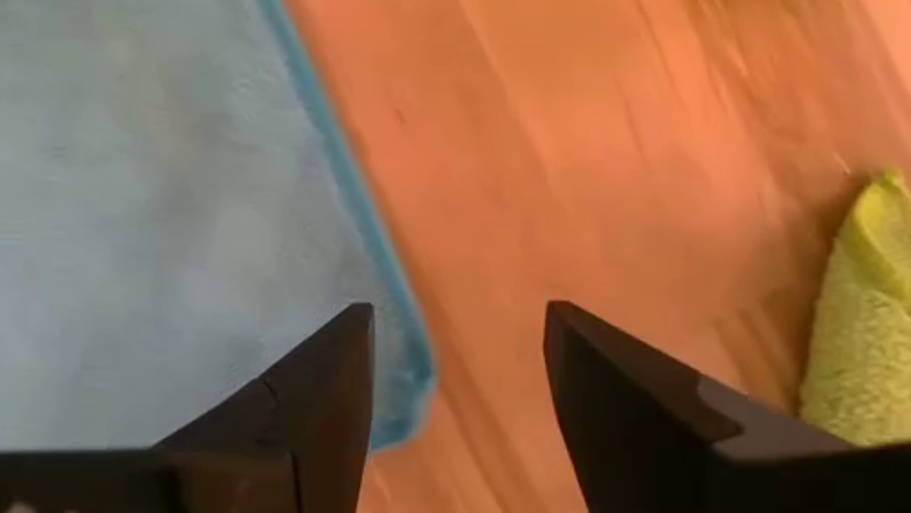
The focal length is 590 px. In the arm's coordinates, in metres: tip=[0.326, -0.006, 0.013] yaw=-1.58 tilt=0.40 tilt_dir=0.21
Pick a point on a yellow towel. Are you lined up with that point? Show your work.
Yellow towel: at (893, 367)
Spot straight below the gripper: (465, 312)
Error right in the picture ≈ 0.091 m
Error up in the picture ≈ -0.011 m
Picture right, in the arm's axes = (cos(yaw), sin(yaw)) = (cos(-1.58), sin(-1.58)) = (-0.009, -1.000)
Picture up, in the arm's axes = (-sin(yaw), cos(yaw)) = (1.000, -0.009)
Move = error right × picture right + error up × picture up = 0.091 × (-0.009, -1.000) + (-0.011) × (1.000, -0.009) = (-0.012, -0.091) m
New position = tip + move = (0.326, -0.006) + (-0.012, -0.091) = (0.314, -0.097) m
Length of the move = √((-0.012)² + (-0.091)²) = 0.092 m
Lined up (within 0.02 m)? 0.092 ≥ 0.02, so no
